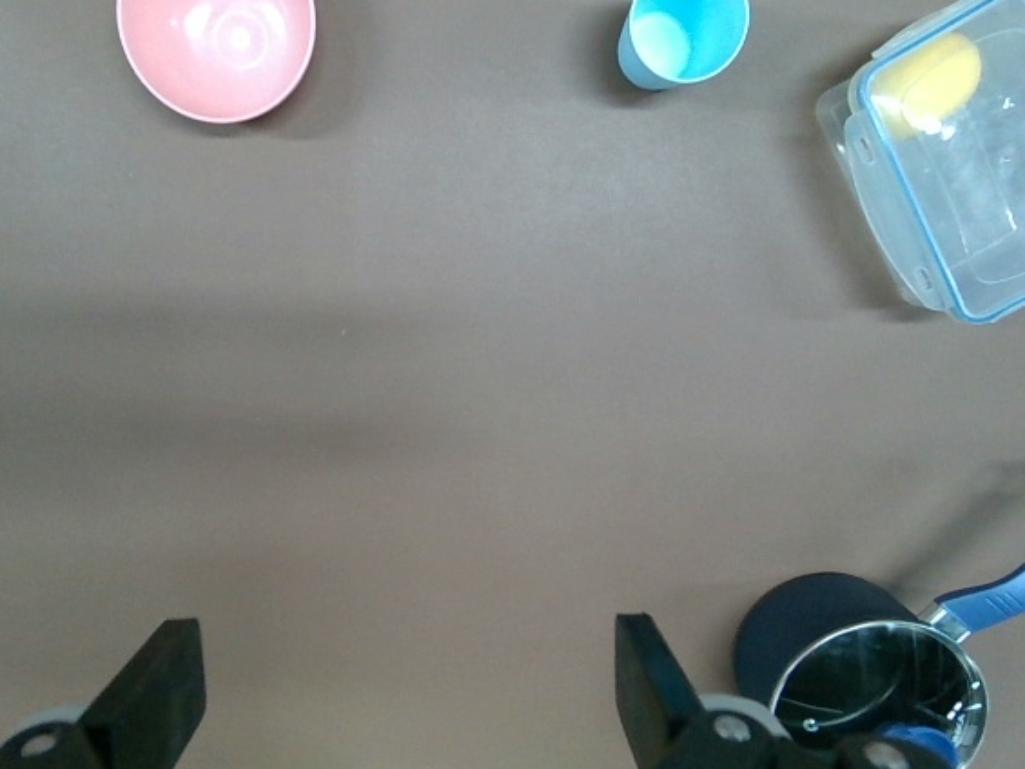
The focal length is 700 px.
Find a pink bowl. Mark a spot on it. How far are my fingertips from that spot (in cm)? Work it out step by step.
Where the fingertips would meet: at (411, 624), depth ~ 16.4 cm
Pink bowl: at (213, 8), depth ~ 50.3 cm
Forward = object depth - fingertip depth = 50.3 - 16.4 = 33.9 cm
Right of the fingertips ~ -16.6 cm
Down from the fingertips ~ -32.1 cm
Straight-line distance = sqrt(forward**2 + right**2 + down**2) = sqrt(33.9**2 + (-16.6)**2 + (-32.1)**2) = 49.5 cm
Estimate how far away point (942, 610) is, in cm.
53.4
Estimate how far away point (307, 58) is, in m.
0.48
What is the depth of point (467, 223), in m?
0.55
